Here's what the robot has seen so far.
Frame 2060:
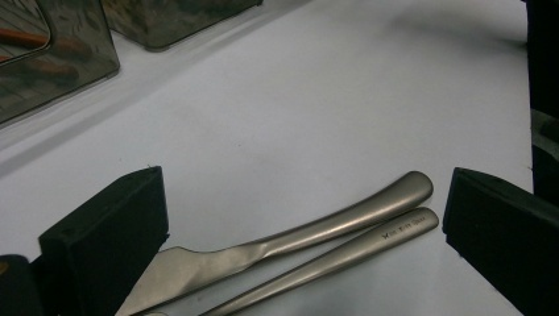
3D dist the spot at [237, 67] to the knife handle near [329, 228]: 5.7 in.
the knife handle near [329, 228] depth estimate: 5.4 in.
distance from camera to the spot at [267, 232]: 5.3 in.
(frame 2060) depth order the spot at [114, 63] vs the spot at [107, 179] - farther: The spot at [114, 63].
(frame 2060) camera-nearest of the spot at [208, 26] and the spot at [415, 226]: The spot at [415, 226].
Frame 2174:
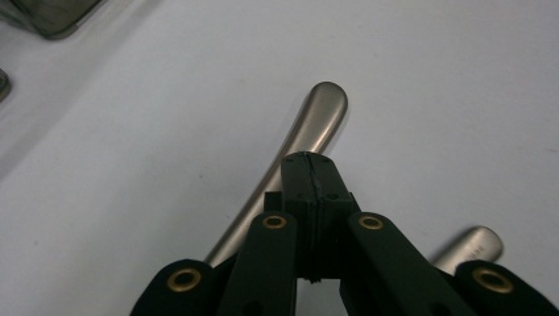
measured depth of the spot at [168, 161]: 4.7 in.
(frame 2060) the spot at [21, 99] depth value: 6.0 in.
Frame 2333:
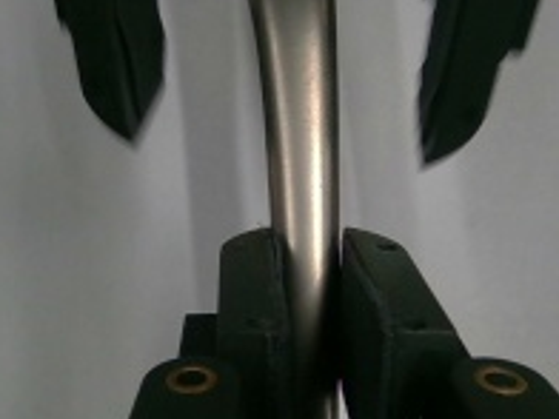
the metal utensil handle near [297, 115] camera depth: 3.8 in.
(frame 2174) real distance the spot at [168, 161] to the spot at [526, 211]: 5.7 in.
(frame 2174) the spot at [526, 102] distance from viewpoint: 5.2 in.
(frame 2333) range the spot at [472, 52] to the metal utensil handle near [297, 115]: 1.1 in.
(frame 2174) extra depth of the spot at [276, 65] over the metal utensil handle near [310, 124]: 1.4 in.
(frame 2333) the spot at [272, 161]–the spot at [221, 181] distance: 2.8 in.
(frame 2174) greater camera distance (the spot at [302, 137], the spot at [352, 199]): The spot at [302, 137].
